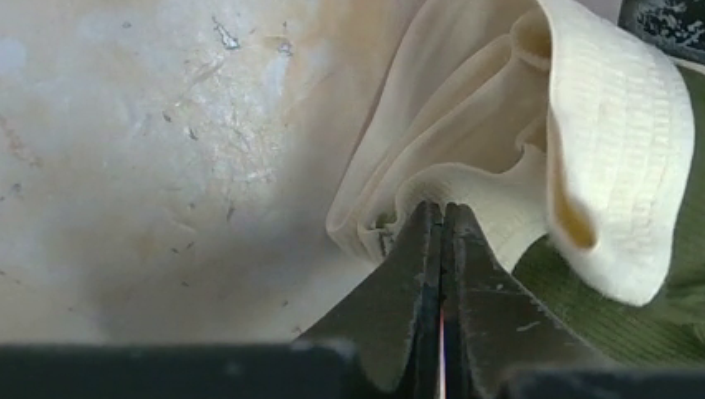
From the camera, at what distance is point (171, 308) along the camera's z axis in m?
0.13

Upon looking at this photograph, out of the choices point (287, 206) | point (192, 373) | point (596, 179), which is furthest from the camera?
point (287, 206)

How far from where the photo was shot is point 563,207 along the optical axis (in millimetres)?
125

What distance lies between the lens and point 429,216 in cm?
13.2

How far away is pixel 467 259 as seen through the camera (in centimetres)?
10.8

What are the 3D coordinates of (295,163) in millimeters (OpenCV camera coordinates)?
(-11, -7, 144)

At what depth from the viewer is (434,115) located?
146mm

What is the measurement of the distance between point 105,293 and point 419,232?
54mm

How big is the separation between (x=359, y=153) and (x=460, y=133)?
2.3cm

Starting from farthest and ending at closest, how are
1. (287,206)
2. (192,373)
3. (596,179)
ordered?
(287,206), (596,179), (192,373)

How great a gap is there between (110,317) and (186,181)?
26mm

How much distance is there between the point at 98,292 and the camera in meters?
0.13

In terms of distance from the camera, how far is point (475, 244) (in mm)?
116

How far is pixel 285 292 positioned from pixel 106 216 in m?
0.04

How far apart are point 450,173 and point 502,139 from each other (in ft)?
0.04

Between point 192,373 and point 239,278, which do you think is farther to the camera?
point 239,278

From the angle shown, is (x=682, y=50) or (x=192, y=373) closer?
(x=192, y=373)

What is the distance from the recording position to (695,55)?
0.447ft

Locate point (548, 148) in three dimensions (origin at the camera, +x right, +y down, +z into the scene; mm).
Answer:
(35, -9, 124)

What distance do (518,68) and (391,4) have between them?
0.03 meters

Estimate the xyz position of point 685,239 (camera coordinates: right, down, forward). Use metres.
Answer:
(0.079, 0.010, 0.163)

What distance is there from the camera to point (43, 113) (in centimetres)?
12.1
